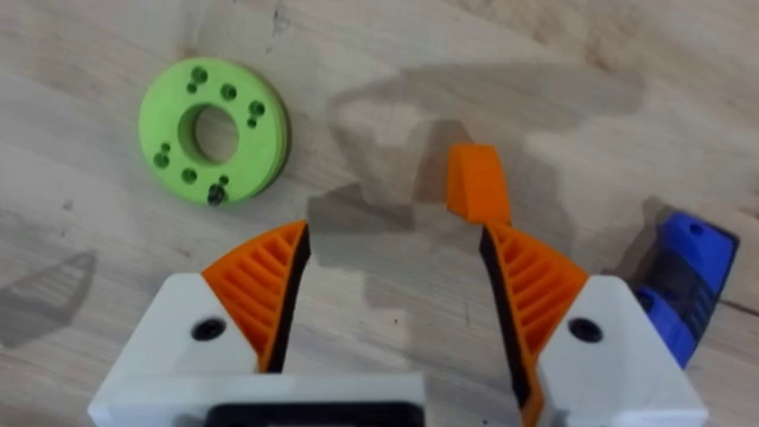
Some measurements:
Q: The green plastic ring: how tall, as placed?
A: Approx. 0.022 m.
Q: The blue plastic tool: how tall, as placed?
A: Approx. 0.037 m.
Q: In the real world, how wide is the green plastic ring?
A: Approx. 0.089 m.
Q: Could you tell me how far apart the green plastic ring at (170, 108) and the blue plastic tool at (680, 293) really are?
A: Approx. 0.330 m.
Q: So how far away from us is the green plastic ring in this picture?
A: Approx. 0.260 m.
